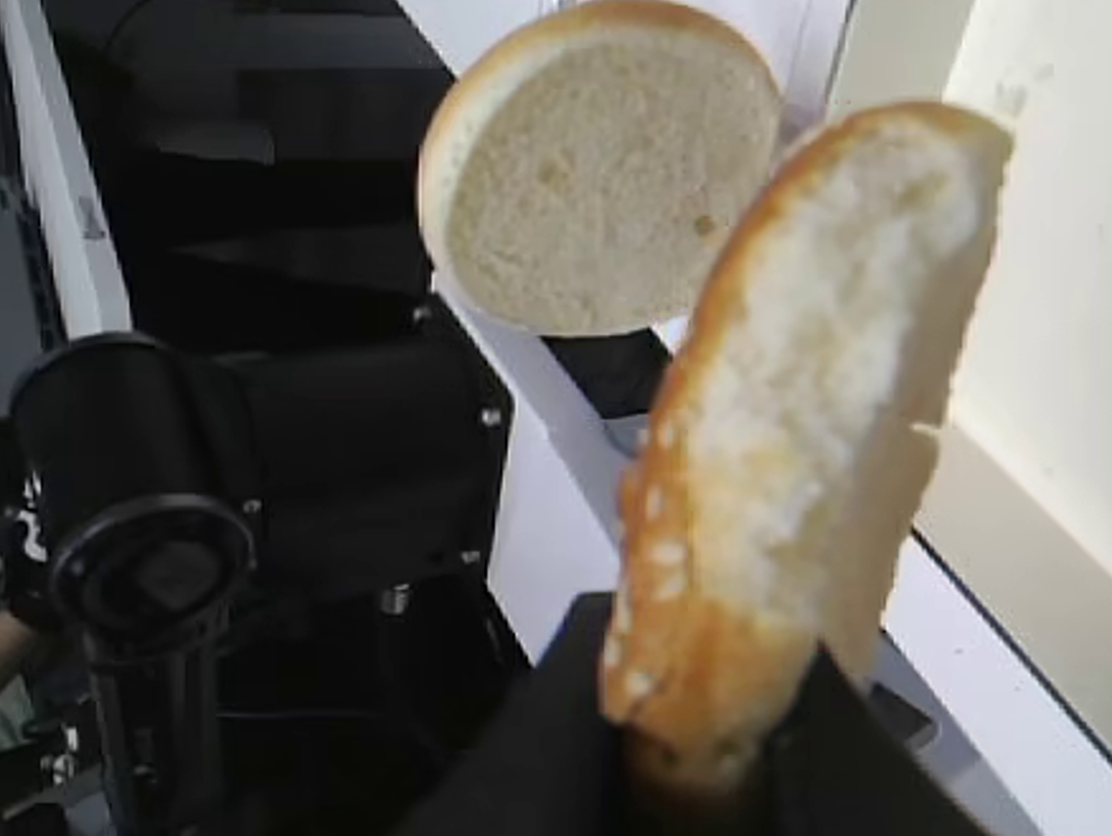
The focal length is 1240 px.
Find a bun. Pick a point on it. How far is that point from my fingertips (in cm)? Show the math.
Where the fingertips would meet: pixel (693, 693), depth ≈ 11.9 cm
Bun: pixel (595, 161), depth ≈ 29.3 cm
Forward = object depth - fingertip depth = 29.3 - 11.9 = 17.4 cm
Right of the fingertips ≈ -2.3 cm
Down from the fingertips ≈ -7.8 cm
Total distance = √(forward² + right² + down²) = √(17.4² + (-2.3)² + (-7.8)²) = 19.2 cm
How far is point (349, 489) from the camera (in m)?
0.441
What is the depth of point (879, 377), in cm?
9.2
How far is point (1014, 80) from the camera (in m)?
0.254
